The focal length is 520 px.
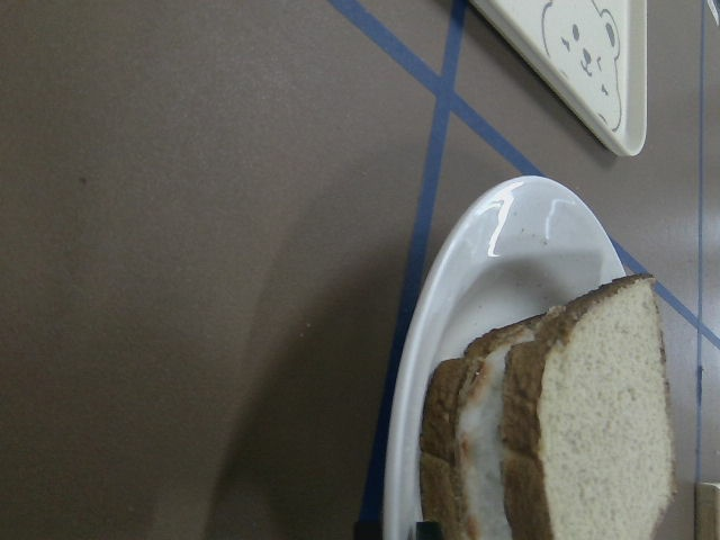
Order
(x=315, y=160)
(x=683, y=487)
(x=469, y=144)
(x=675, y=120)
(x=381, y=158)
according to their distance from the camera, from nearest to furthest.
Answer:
(x=315, y=160), (x=381, y=158), (x=469, y=144), (x=683, y=487), (x=675, y=120)

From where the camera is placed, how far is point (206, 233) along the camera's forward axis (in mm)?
151

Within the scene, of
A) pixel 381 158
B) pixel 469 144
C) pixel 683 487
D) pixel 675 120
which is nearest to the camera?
pixel 381 158

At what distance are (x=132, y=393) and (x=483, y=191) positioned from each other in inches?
7.11

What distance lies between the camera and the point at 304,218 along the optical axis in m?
0.175

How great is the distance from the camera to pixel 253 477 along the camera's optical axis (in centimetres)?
15.6

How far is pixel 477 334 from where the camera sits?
0.214 meters

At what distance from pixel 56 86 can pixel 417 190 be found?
0.134 meters

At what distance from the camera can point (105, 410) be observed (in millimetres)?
129

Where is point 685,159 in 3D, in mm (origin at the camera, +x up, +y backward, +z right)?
(107, -492, 308)

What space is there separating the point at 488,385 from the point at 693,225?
434 mm

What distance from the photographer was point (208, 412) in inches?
5.80

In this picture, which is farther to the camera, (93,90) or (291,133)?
(291,133)

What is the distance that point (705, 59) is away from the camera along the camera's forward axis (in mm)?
577

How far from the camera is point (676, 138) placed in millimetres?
477

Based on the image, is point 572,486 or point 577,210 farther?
point 577,210

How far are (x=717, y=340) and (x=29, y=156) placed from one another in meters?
0.600

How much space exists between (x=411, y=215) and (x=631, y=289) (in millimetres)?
90

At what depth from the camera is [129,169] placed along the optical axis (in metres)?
0.137

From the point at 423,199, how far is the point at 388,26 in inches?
2.81

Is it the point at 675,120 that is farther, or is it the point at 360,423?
the point at 675,120

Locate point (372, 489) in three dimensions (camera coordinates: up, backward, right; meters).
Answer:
(-0.079, -0.188, 0.005)

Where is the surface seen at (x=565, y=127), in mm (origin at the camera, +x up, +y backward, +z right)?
(88, -319, 125)
